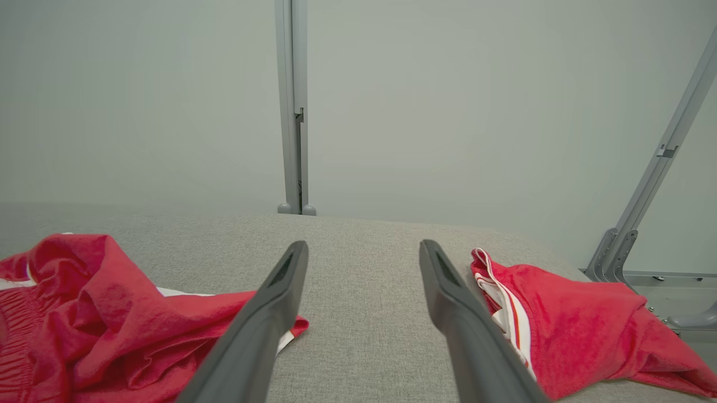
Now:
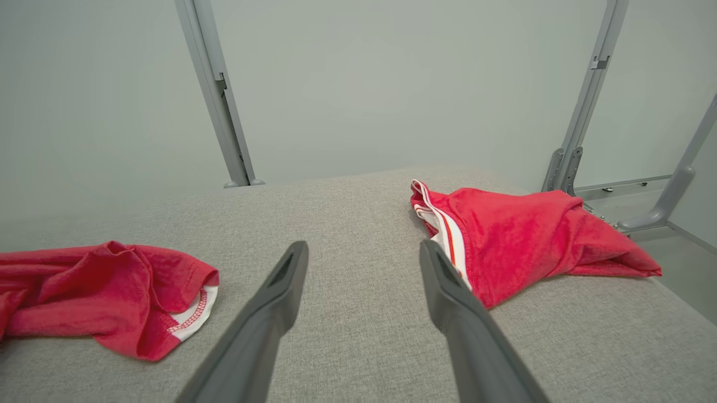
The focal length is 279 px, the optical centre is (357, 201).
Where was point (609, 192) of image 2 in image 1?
[660, 281]
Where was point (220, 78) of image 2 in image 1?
[300, 112]
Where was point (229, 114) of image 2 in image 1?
[297, 142]
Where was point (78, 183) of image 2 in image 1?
[149, 178]
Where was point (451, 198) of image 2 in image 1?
[515, 274]
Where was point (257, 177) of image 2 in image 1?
[310, 203]
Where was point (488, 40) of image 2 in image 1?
[555, 112]
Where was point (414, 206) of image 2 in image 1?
[475, 274]
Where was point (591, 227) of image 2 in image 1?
[658, 334]
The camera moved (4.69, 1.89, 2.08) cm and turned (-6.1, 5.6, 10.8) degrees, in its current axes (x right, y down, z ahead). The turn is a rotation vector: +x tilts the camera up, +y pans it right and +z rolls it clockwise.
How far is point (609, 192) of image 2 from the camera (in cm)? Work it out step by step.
Match in image 1: (660, 281)
Lens distortion: too large to triangulate
Depth: about 98.8 cm
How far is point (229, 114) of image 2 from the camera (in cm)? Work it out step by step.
Match in image 1: (297, 142)
Lens distortion: small
With the camera's turn undone = (297, 142) rotated by (6.1, -5.6, -10.8) degrees = (252, 124)
Shift in x = 252 - 229 = 23 px
Pixels from centre = 252 - 357 = -105 px
Depth = (focal length * move right - pixels from centre * move ahead) / shift = (279 * 4.69 - (-105) * 2.08) / 23 = (1308.51 - (-218.4)) / 23 = 1526.91 / 23 = 66.4 cm
